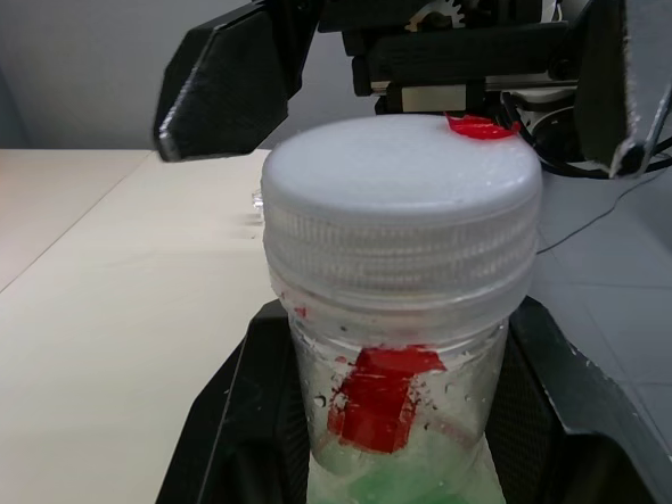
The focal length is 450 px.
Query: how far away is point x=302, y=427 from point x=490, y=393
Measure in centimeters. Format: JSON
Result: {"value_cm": 2.9}
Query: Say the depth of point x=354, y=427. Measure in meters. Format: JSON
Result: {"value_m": 0.064}
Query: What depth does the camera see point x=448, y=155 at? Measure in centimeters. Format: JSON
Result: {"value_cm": 6.0}
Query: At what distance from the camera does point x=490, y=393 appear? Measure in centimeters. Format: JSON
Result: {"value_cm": 6.8}
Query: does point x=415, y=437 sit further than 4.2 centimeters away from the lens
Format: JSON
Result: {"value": true}
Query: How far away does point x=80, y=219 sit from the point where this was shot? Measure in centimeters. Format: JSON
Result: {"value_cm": 47.3}
